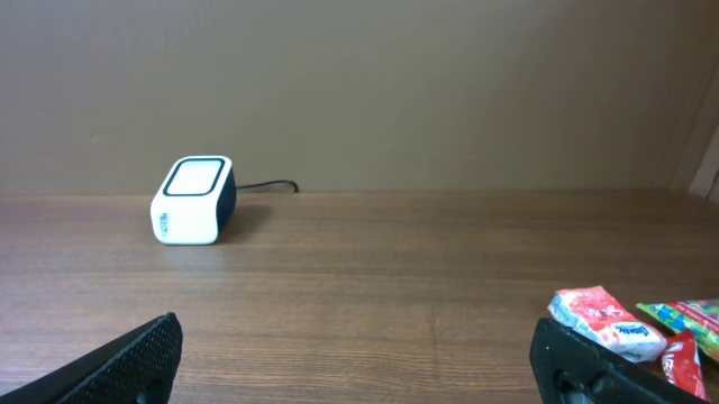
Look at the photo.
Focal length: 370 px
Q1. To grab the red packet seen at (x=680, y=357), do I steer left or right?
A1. right

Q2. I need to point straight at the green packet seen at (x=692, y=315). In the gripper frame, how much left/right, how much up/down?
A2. 29.2 cm to the right, 15.1 cm down

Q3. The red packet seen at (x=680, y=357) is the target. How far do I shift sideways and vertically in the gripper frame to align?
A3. 25.6 cm to the right, 16.1 cm down

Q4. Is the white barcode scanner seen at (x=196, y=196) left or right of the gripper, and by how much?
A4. 21.5 cm to the left

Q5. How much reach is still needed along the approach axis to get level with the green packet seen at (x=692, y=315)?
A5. about 17.5 cm

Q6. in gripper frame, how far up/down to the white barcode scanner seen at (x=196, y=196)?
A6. 12.5 cm down

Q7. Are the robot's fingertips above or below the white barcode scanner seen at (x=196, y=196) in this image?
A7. below

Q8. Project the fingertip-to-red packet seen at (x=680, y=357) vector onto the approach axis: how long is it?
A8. about 13.9 cm

